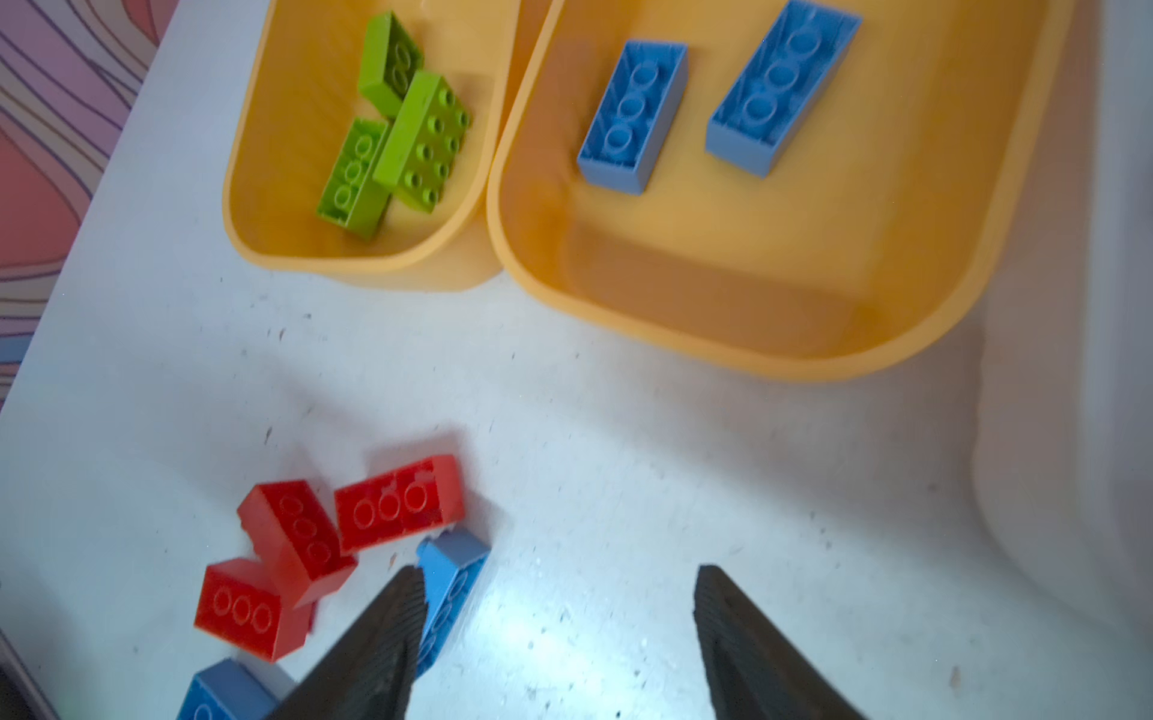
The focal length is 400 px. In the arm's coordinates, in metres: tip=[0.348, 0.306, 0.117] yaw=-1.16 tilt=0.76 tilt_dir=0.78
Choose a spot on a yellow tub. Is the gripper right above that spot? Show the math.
Yellow tub: pixel (806, 273)
Spot straight below the gripper: (621, 522)
Gap right in the picture: about 0.088 m
Gap up in the picture: about 0.101 m
Picture right, in the arm's axes = (cos(yaw), sin(yaw)) = (cos(-1.16), sin(-1.16)) = (0.399, -0.917)
Picture up, in the arm's axes = (-sin(yaw), cos(yaw)) = (0.917, 0.399)
Move = gap right * picture right + gap up * picture up = 0.088 * (0.399, -0.917) + 0.101 * (0.917, 0.399) = (0.128, -0.040) m
New position = tip + move = (0.348, 0.306) + (0.128, -0.040) = (0.476, 0.266) m
Distance to move = sqrt(0.128^2 + (-0.040)^2) = 0.134 m
Lined up (within 0.02 m)? 0.134 >= 0.02, so no
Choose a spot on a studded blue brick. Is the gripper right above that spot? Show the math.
Studded blue brick: pixel (450, 558)
Spot straight below the gripper: (621, 522)
Gap right in the picture: about -0.072 m
Gap up in the picture: about -0.012 m
Picture right, in the arm's axes = (cos(yaw), sin(yaw)) = (cos(-1.16), sin(-1.16)) = (0.399, -0.917)
Picture up, in the arm's axes = (-sin(yaw), cos(yaw)) = (0.917, 0.399)
Move = gap right * picture right + gap up * picture up = -0.072 * (0.399, -0.917) + (-0.012) * (0.917, 0.399) = (-0.040, 0.061) m
New position = tip + move = (0.348, 0.306) + (-0.040, 0.061) = (0.308, 0.367) m
Distance to move = sqrt((-0.040)^2 + 0.061^2) = 0.073 m
Lined up (within 0.02 m)? 0.073 >= 0.02, so no
